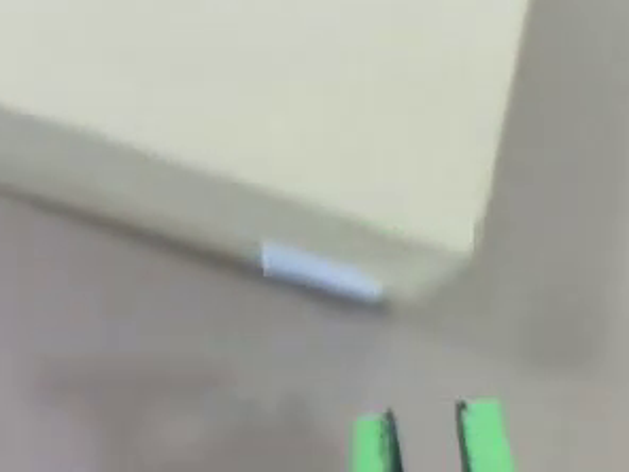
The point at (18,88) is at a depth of 0.23 m.
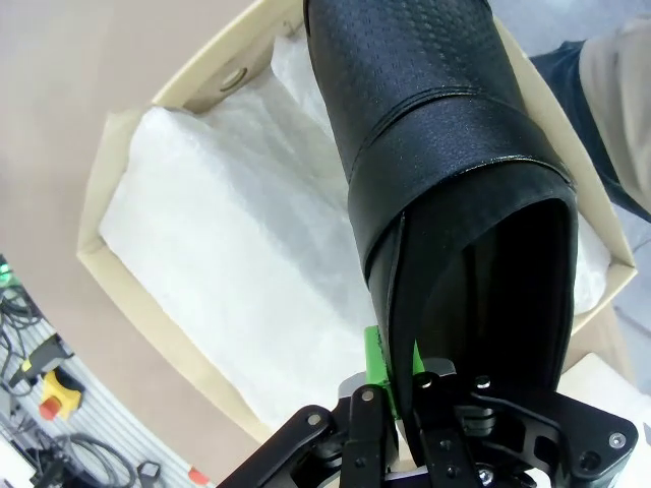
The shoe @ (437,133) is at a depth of 0.09 m.
